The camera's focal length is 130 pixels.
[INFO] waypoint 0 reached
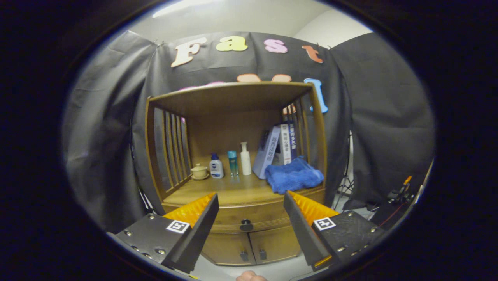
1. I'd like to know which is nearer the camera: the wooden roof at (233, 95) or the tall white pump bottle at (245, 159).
The wooden roof.
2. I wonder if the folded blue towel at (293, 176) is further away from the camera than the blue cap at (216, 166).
No.
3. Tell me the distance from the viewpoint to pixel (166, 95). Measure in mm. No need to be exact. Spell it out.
Two hundred ninety-nine millimetres.
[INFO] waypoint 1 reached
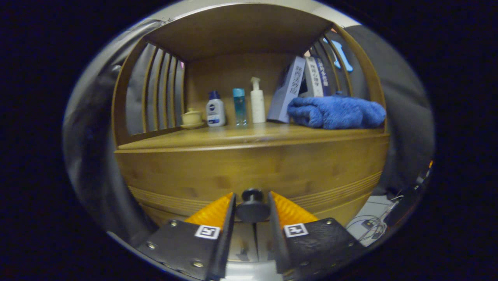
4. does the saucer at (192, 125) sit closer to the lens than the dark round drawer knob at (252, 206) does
No.
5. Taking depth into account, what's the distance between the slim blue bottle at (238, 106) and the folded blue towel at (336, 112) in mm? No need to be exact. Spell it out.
Three hundred twenty-nine millimetres.
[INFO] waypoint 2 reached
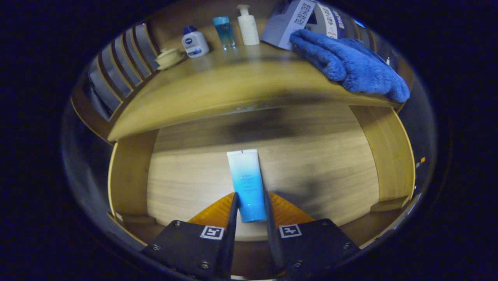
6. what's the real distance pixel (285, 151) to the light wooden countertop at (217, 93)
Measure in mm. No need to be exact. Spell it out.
One hundred forty-four millimetres.
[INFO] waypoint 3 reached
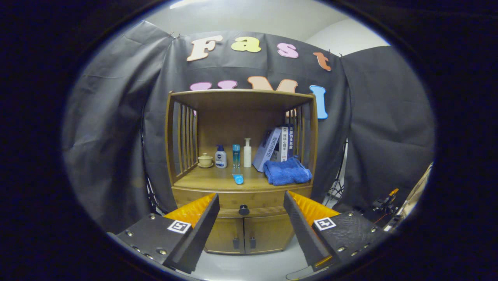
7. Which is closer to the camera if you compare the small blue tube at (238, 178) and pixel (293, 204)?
Pixel (293, 204).
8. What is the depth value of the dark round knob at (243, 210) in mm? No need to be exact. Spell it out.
Three hundred eighty-nine millimetres.
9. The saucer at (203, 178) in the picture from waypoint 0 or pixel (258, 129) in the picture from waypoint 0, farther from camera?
Pixel (258, 129) in the picture from waypoint 0.
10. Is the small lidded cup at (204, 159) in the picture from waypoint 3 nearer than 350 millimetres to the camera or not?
No.
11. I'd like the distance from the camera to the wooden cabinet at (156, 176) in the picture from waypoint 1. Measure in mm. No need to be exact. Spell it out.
One hundred forty-four millimetres.
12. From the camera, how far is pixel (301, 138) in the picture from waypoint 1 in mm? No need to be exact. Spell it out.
One hundred forty-three millimetres.
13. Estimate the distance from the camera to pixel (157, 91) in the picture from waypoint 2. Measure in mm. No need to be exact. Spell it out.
One hundred sixty millimetres.
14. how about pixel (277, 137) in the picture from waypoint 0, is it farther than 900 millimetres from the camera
No.
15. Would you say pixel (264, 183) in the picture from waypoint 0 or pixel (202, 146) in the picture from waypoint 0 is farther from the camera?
Pixel (202, 146) in the picture from waypoint 0.
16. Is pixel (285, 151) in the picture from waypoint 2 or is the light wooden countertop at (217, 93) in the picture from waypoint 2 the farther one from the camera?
Pixel (285, 151) in the picture from waypoint 2.
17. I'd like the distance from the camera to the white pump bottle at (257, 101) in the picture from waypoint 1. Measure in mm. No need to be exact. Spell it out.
Four hundred eleven millimetres.
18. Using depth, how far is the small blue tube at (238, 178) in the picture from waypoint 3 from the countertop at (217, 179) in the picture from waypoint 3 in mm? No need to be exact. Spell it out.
One hundred five millimetres.
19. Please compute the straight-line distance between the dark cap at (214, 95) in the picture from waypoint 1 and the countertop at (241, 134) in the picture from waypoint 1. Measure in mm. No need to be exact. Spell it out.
Three hundred eight millimetres.
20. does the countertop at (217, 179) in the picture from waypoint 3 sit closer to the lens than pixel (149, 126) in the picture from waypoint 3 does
Yes.
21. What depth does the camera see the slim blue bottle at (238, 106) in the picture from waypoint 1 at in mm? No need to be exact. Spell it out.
Four hundred twelve millimetres.
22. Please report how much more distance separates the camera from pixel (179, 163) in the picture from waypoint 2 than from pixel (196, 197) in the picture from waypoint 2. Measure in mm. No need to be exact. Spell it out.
Thirty-three millimetres.
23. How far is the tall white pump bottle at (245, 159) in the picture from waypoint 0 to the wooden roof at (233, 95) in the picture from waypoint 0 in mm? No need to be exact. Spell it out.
Three hundred forty-six millimetres.
